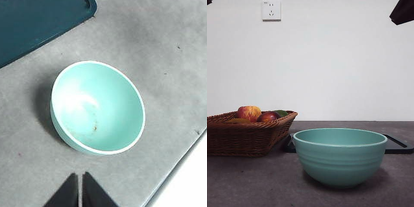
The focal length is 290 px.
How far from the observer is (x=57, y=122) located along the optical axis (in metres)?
0.333

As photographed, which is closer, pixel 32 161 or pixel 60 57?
pixel 32 161

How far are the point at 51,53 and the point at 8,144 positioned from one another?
0.149m

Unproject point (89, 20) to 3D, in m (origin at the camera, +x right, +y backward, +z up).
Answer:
(-0.022, -0.477, 0.133)

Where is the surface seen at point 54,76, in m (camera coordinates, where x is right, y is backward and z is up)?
(-0.068, -0.403, 0.037)

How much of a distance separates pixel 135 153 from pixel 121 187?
0.178ft

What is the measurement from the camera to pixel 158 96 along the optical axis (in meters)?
0.471

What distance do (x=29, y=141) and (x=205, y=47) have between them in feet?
1.292

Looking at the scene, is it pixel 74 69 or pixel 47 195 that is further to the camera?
pixel 74 69

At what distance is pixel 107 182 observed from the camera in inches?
14.54

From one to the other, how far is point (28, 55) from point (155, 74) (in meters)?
0.210

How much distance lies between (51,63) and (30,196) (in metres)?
0.184

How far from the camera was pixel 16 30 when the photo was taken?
40.3 cm

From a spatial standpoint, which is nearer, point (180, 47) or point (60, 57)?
point (60, 57)

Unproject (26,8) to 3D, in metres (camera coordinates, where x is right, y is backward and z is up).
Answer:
(-0.112, -0.426, 0.138)

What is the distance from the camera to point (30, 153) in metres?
0.341

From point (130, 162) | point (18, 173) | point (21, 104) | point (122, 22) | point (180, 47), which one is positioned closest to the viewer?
point (18, 173)

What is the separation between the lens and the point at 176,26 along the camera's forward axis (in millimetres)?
566

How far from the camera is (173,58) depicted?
0.524 m

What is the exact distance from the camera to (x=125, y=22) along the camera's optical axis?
0.512 m

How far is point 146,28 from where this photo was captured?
0.528 meters

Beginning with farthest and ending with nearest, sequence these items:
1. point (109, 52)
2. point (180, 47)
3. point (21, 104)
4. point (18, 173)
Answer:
point (180, 47)
point (109, 52)
point (21, 104)
point (18, 173)

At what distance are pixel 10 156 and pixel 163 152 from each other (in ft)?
0.711
